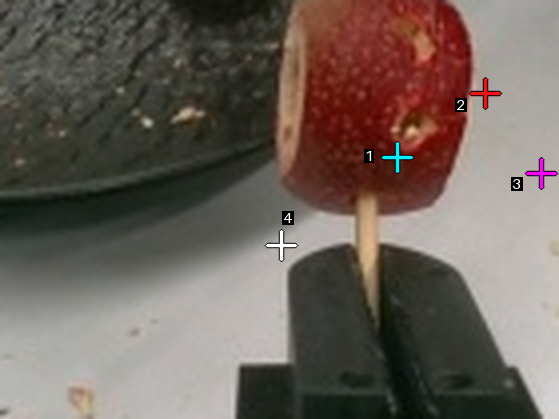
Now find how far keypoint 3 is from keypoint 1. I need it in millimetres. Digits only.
132
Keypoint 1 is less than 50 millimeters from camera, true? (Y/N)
N
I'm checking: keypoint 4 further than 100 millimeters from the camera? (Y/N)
Y
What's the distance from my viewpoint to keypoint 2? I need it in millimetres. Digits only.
232
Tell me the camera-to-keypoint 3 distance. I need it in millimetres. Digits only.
211
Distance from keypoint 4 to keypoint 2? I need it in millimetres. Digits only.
80
